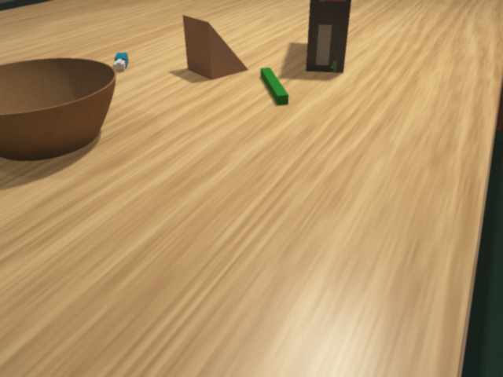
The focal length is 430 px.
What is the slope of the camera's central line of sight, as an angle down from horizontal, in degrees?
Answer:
33
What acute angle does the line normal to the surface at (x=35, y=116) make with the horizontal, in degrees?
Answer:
15
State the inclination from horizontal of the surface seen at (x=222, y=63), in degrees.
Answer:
90
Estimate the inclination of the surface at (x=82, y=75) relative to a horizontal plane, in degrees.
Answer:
67
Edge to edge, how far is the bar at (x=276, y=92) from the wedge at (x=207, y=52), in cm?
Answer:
2.9
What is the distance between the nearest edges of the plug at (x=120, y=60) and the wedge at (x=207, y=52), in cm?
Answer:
7.9
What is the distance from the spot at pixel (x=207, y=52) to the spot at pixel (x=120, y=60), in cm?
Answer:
12.0
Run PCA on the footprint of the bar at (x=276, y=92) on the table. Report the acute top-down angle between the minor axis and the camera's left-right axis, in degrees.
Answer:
10
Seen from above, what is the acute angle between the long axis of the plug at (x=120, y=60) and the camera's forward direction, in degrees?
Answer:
7
